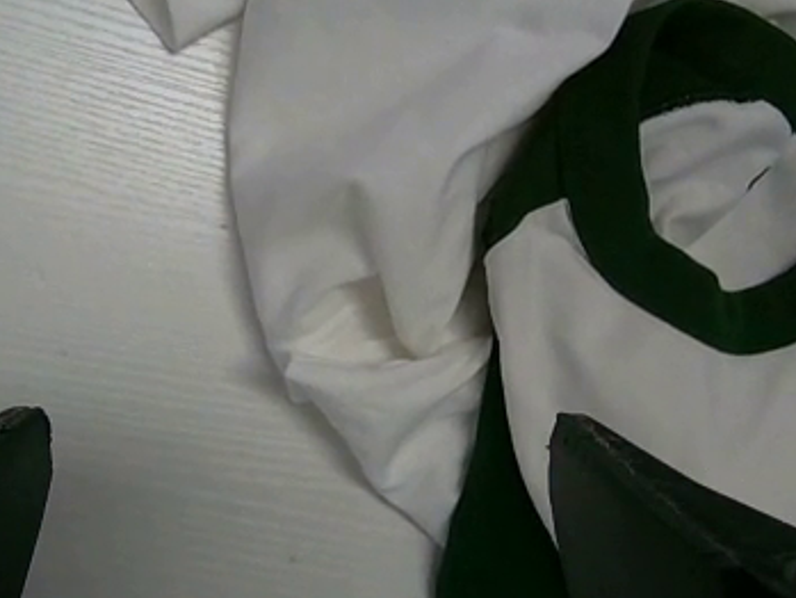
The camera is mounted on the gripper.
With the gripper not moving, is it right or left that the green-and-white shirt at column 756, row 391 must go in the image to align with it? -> Left
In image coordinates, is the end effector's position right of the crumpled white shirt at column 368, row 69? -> No
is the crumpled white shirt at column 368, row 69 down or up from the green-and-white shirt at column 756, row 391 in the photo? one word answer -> Up
